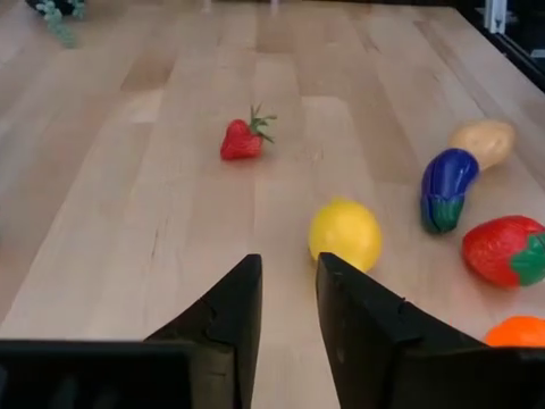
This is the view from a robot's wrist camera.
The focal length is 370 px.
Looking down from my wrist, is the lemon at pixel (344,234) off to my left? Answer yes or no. no
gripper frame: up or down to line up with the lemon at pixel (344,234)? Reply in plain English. In gripper coordinates, the vertical direction toward the lemon at pixel (344,234) is down.
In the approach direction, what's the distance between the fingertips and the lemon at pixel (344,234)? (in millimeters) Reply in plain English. In the pointing direction, the distance still to close between the jaws and the lemon at pixel (344,234) is 94 mm.
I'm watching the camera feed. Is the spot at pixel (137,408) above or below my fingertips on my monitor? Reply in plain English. The spot at pixel (137,408) appears below the fingertips in the photo.
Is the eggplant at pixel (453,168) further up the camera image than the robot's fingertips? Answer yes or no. Yes.
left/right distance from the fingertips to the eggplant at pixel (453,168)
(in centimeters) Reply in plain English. The side-to-side move that centers the gripper on the eggplant at pixel (453,168) is 13.6 cm right.
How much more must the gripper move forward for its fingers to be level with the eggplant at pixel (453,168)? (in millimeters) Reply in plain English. In the pointing direction, the distance still to close between the jaws and the eggplant at pixel (453,168) is 162 mm.
